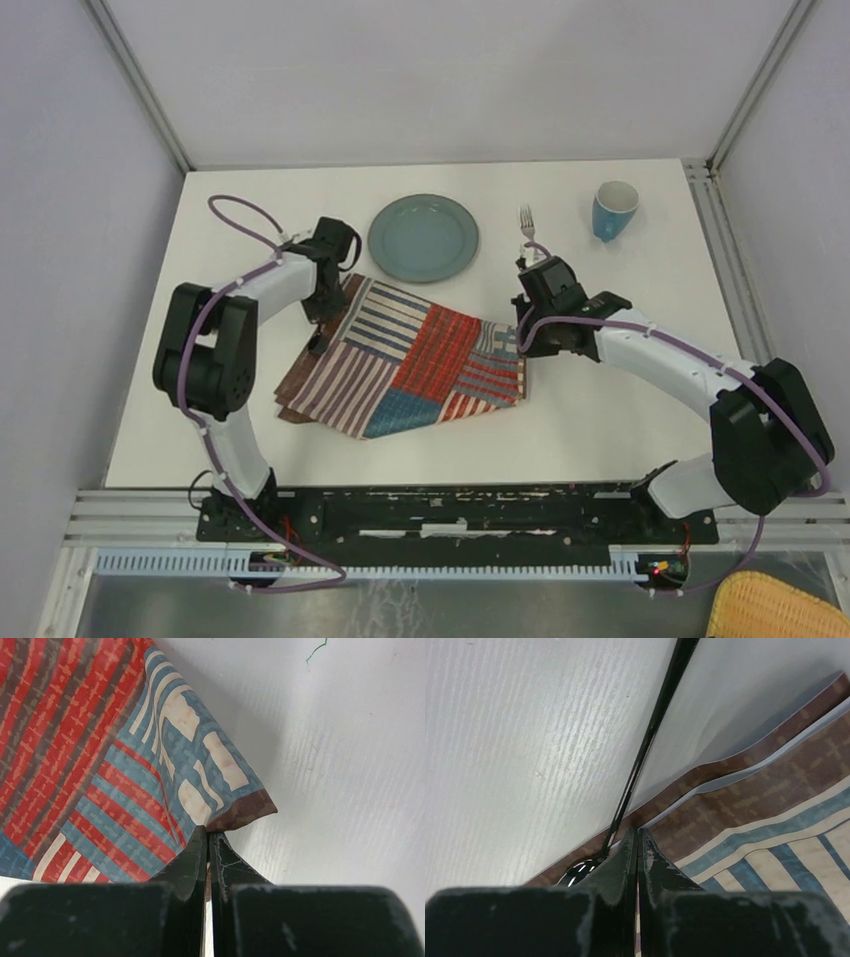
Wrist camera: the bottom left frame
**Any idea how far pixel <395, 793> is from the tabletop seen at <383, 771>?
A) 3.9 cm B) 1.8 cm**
B)

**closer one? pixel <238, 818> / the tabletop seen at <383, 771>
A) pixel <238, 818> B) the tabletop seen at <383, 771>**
A)

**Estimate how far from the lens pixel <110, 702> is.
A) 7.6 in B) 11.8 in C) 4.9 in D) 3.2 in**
A)

